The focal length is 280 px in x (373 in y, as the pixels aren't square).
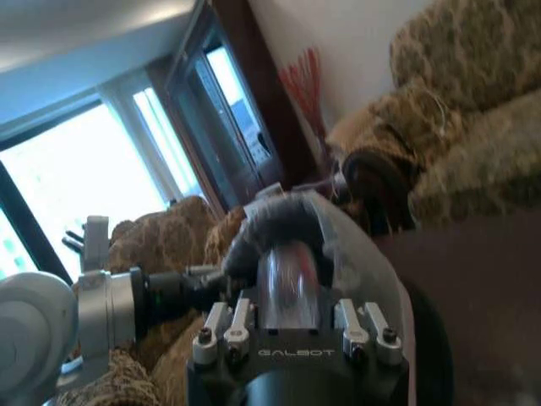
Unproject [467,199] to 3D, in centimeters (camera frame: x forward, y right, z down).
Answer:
(108.3, 77.0, -2.7)

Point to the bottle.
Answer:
[287,282]

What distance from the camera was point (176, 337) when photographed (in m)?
1.596

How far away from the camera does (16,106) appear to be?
2.557 meters

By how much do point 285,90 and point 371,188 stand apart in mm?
1638

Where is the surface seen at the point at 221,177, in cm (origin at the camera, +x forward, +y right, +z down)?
(362.4, -68.4, -30.5)

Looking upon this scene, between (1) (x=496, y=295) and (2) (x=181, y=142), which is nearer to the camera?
(1) (x=496, y=295)

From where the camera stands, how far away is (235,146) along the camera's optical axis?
3.152 metres

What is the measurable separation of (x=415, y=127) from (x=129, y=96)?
3.615 metres

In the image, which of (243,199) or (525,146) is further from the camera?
(243,199)

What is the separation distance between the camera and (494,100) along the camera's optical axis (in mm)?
1378

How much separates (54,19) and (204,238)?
2.014m

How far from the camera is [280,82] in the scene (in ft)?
9.126

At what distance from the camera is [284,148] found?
8.947ft

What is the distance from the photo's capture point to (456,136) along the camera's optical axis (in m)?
1.327

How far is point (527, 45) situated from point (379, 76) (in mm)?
944

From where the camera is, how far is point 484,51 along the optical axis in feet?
4.505

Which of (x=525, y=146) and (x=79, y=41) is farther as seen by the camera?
(x=79, y=41)
